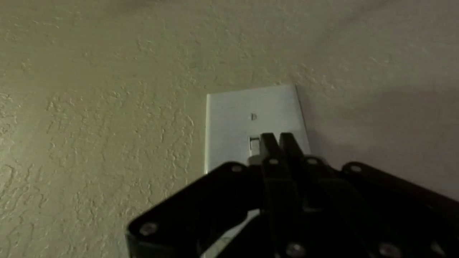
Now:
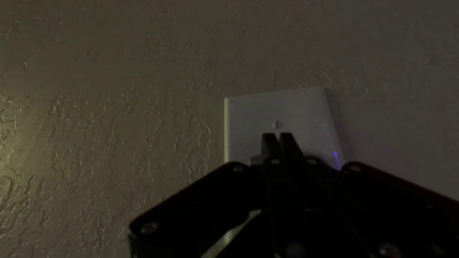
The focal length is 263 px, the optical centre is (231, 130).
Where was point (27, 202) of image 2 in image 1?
[27, 187]
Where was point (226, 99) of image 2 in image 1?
[209, 95]
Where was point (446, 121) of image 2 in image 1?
[397, 112]
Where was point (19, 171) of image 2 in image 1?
[19, 160]
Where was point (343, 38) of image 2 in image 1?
[314, 41]
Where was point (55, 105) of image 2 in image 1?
[52, 101]
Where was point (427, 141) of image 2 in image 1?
[380, 129]
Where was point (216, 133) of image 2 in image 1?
[198, 125]
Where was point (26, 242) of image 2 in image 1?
[26, 222]
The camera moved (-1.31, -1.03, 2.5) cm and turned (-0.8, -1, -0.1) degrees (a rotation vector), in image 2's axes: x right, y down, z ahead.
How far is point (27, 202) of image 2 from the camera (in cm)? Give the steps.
Match in image 1: (27, 187)
Lens distortion: small
Corrected for the turn = (27, 187) rotated by (0.8, 1, 0.1) degrees = (35, 182)
Shift in y = 182 - 202 = -20 px
Pixels from centre = 182 - 130 = 52 px
Depth = (focal length * move down - pixels from centre * move ahead) / shift = (263 * (-1.03) - 52 * 2.5) / (-20) = (-270.89 - 130) / (-20) = -400.89 / (-20) = 20.0 cm
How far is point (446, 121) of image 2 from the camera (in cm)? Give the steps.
Match in image 1: (397, 112)
Lens distortion: small
Corrected for the turn = (397, 112) rotated by (0.8, 1, 0.1) degrees = (404, 108)
Shift in x = 404 - 446 = -42 px
Pixels from centre = 404 - 231 = 173 px
Depth = (focal length * move right - pixels from centre * move ahead) / shift = (263 * (-1.31) - 173 * 2.5) / (-42) = (-344.53 - 432.5) / (-42) = -777.03 / (-42) = 18.5 cm
